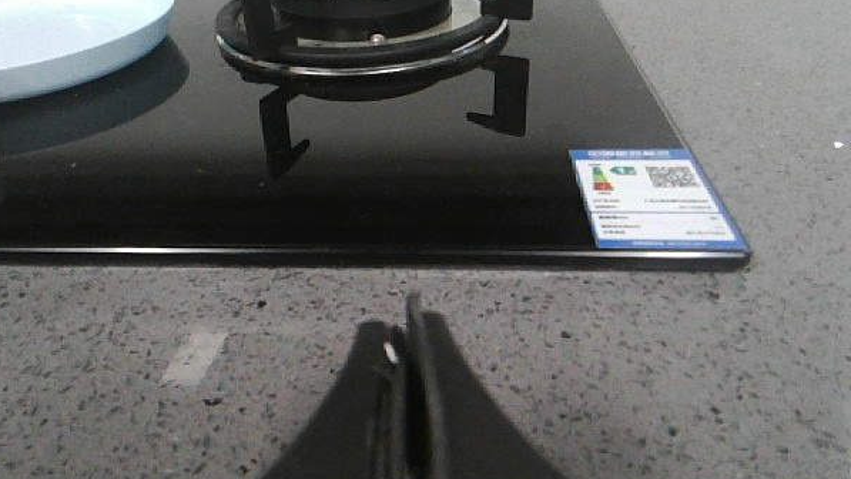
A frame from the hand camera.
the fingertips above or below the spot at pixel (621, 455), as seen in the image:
Above
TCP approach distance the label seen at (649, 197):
135 millimeters
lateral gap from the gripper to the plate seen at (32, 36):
Left by 224 millimeters
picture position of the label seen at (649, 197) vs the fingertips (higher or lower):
Higher
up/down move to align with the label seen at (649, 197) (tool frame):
Down by 23 millimeters
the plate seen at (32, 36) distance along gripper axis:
336 millimeters
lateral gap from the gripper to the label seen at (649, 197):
Right by 88 millimeters
